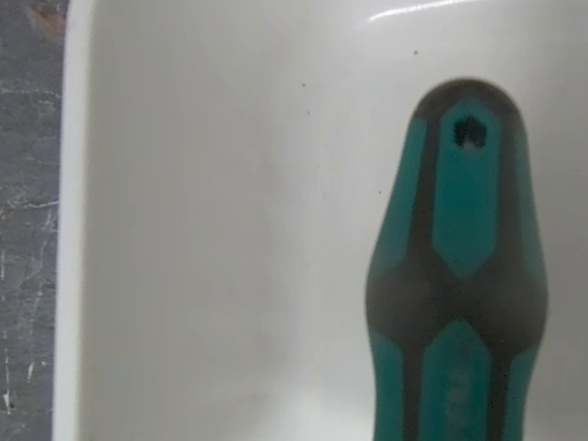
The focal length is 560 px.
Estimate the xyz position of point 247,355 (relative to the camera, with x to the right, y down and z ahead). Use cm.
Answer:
(-1.1, 3.2, 14.7)

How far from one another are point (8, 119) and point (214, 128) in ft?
0.355

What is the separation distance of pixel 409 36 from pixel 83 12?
73 millimetres

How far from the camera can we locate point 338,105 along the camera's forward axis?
155mm

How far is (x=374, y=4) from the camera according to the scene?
0.150 metres

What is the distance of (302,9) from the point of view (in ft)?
0.474

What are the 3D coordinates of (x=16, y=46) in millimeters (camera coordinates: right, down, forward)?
(-83, -49, 221)

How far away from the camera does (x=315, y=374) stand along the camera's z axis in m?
0.152

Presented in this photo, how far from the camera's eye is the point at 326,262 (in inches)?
6.04

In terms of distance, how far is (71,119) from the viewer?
117 millimetres

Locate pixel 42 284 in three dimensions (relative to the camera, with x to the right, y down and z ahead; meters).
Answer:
(-0.075, 0.021, 0.206)

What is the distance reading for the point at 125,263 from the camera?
0.121 meters

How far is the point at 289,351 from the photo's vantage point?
0.152 m

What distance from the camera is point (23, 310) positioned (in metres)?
0.208
